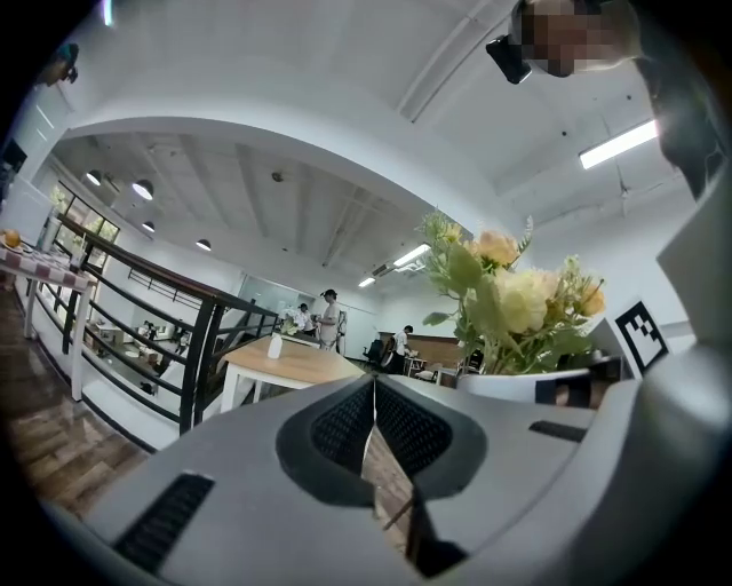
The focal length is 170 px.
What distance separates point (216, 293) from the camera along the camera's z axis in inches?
28.05

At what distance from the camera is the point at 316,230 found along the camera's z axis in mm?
4567

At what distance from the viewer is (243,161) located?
2506 millimetres

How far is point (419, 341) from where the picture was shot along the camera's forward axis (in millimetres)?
4861

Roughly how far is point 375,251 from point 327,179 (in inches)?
98.01

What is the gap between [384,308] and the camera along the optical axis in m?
6.900

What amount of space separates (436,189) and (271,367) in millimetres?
1882

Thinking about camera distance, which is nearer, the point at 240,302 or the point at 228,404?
the point at 228,404

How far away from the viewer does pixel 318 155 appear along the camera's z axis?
109.1 cm

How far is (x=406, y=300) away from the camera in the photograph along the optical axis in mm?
5883

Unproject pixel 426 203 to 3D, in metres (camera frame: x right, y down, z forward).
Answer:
(0.492, -0.757, 1.330)

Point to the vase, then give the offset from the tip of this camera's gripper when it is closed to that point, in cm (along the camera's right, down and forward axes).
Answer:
(276, 347), offset (-51.5, 25.3, 75.4)

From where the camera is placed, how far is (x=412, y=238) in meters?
3.887

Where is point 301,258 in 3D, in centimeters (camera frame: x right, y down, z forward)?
(-248.5, -127.0, 612.3)

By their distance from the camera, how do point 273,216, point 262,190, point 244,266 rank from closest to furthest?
point 262,190 < point 273,216 < point 244,266

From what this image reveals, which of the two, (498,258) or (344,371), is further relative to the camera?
(344,371)

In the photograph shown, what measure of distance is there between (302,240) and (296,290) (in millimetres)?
1809

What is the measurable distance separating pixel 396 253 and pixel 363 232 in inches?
45.08
